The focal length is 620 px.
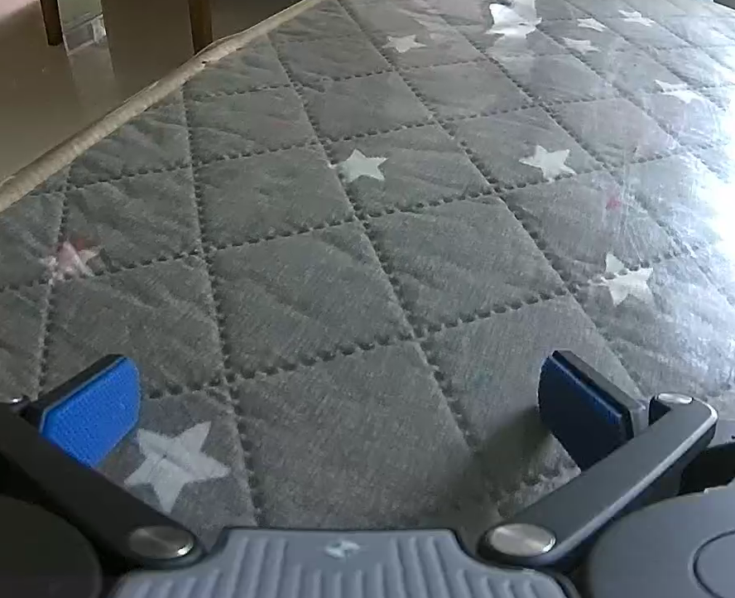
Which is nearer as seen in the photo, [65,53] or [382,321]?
[382,321]

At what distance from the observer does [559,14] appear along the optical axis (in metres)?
0.40

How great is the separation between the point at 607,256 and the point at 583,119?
0.10 metres

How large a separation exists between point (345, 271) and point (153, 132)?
0.13 meters

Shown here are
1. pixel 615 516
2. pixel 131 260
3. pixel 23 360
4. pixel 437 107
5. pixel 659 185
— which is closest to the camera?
pixel 615 516

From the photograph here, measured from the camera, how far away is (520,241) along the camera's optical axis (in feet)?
0.72

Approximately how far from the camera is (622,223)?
0.751ft

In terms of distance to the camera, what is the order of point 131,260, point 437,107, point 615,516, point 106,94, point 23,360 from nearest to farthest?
1. point 615,516
2. point 23,360
3. point 131,260
4. point 437,107
5. point 106,94

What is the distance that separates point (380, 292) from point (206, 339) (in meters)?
0.06

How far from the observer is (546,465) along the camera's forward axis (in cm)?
15.7

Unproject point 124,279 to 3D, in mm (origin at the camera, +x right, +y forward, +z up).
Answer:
(-82, 199, 5)

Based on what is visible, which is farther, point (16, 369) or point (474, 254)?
point (474, 254)

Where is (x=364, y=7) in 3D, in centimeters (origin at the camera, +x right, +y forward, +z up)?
(-0.1, 38.8, 19.7)

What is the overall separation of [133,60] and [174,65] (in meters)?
0.16

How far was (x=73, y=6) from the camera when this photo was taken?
2.36 metres

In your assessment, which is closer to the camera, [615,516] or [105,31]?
[615,516]

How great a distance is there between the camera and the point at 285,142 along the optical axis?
0.26m

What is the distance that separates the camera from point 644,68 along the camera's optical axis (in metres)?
0.34

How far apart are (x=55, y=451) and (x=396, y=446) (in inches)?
3.79

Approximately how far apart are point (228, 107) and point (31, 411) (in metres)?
0.21

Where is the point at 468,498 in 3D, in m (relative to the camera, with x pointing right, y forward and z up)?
(0.026, 0.150, -0.051)

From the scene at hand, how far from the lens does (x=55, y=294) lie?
19.3 cm

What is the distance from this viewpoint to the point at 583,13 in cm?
40.2
